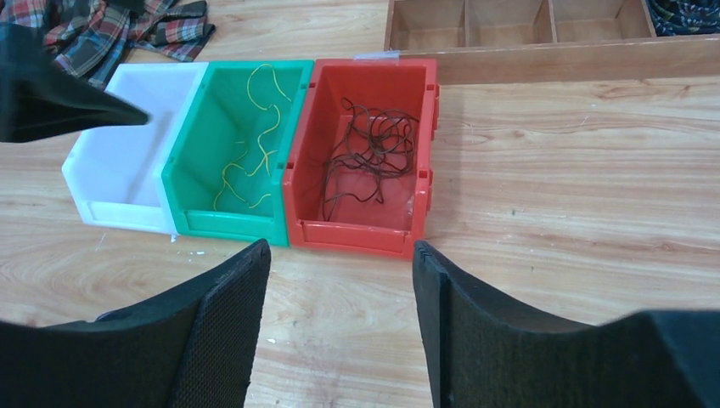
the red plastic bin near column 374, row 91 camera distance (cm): 36.9
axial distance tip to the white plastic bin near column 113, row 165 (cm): 21.5
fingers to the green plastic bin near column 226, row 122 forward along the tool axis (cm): 25.2
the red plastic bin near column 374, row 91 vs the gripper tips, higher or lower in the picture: higher
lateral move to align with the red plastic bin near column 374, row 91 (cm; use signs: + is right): 2.3
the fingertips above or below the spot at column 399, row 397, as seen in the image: above
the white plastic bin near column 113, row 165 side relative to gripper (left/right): left
